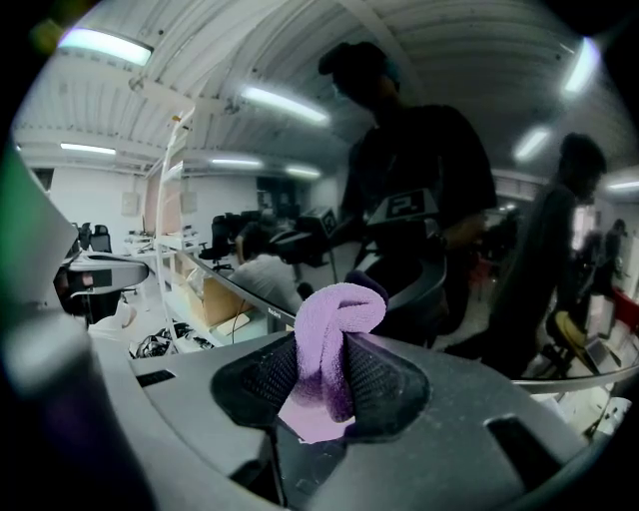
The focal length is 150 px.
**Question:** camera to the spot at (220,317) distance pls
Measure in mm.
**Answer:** The spot at (220,317) sits about 671 millimeters away.

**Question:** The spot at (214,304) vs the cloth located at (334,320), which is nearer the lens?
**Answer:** The cloth located at (334,320) is closest.

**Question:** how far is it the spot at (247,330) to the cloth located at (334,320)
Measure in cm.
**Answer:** Approximately 79.0 centimeters.

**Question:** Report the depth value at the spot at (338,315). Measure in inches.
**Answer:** Roughly 3.8 inches from the viewpoint.

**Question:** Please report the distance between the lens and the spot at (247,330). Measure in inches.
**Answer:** 26.8 inches.

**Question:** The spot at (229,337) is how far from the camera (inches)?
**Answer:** Looks like 23.7 inches.

